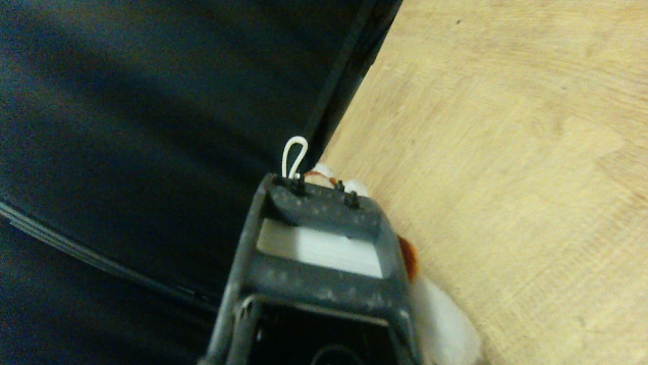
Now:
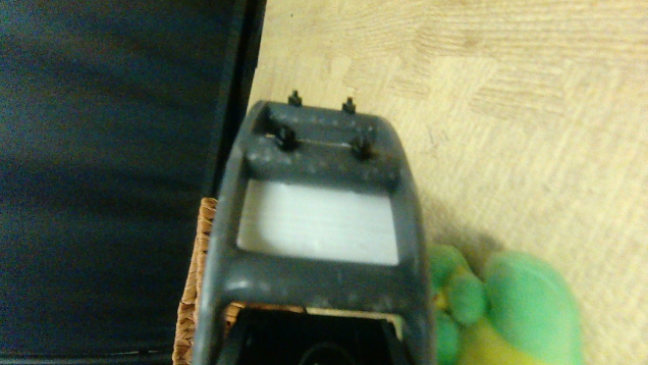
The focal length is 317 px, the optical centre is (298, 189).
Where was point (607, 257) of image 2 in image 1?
out of view
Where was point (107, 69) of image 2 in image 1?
[218, 26]
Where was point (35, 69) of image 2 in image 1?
[144, 9]
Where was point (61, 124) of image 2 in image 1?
[159, 77]
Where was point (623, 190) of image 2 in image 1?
out of view
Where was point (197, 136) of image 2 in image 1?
[289, 118]
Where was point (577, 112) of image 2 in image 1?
out of view
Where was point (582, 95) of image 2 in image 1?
out of view
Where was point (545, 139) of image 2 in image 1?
out of view
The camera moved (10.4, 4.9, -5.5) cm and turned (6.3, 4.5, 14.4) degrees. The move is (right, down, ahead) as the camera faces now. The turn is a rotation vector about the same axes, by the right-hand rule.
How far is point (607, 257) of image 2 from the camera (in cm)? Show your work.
Match in image 1: out of view, so can't triangulate
Estimated depth ~ 7.8 cm
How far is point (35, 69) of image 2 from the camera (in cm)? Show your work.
Match in image 1: (144, 9)
Lens distortion: too large to triangulate
Estimated depth ~ 46.4 cm
